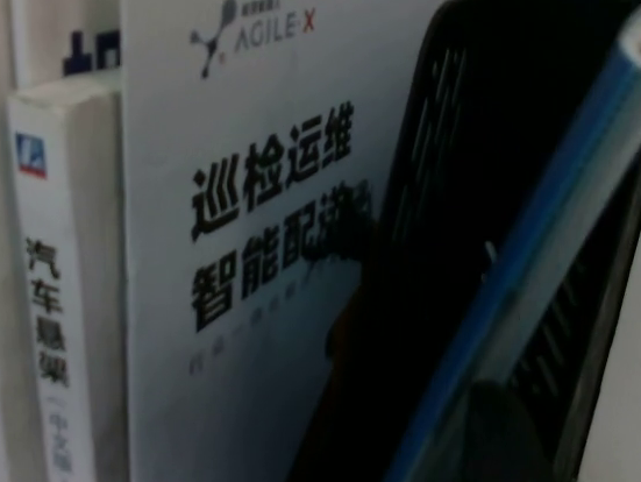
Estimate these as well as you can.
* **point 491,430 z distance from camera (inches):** 4
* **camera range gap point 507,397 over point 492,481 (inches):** 1
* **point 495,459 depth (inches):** 3
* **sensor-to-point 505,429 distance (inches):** 4
